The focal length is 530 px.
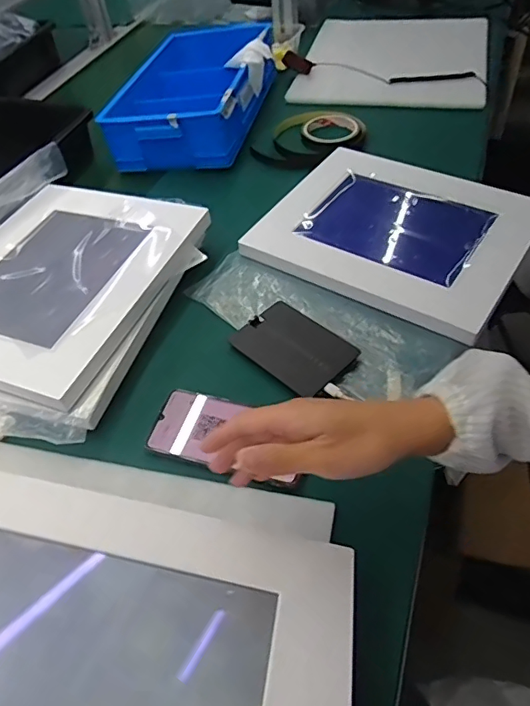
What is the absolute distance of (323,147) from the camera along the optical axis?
2.592ft

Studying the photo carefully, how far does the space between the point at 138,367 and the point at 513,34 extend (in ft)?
3.54

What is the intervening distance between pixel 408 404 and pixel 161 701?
9.03 inches

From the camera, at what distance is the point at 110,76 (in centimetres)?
126.4

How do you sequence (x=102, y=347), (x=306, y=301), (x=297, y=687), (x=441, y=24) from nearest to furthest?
(x=297, y=687) < (x=102, y=347) < (x=306, y=301) < (x=441, y=24)

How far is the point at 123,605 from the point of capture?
323 mm

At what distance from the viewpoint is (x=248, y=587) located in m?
0.35

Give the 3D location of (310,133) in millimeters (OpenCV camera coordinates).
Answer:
(70, -338, 818)

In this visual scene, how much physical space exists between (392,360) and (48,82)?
3.371 feet

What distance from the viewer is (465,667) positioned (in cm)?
100.5

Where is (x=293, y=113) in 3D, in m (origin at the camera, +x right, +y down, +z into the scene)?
(0.047, -0.396, 0.880)

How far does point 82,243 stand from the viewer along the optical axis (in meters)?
0.62

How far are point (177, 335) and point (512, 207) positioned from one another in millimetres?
430

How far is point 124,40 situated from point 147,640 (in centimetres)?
132.4

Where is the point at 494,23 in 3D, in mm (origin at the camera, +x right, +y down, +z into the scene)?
(444, -638, 1037)

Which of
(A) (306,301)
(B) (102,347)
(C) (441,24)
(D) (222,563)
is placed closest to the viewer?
(D) (222,563)

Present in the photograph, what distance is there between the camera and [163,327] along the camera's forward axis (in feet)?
1.92

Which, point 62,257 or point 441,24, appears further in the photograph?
point 441,24

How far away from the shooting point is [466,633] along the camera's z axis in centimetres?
101.9

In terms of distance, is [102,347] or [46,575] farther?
[102,347]

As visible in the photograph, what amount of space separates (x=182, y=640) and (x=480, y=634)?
3.014ft

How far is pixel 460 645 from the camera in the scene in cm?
101.7

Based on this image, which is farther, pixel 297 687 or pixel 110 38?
pixel 110 38
